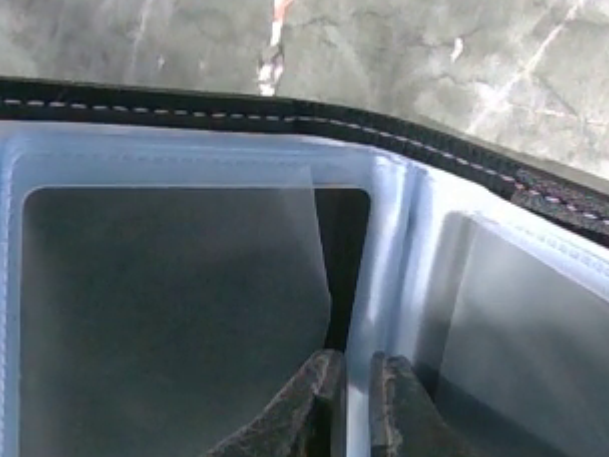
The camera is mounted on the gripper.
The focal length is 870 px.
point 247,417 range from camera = 0.152 meters
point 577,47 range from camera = 0.120 meters
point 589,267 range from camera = 0.120 meters
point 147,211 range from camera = 0.131 meters
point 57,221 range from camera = 0.126 meters
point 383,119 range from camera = 0.144 meters
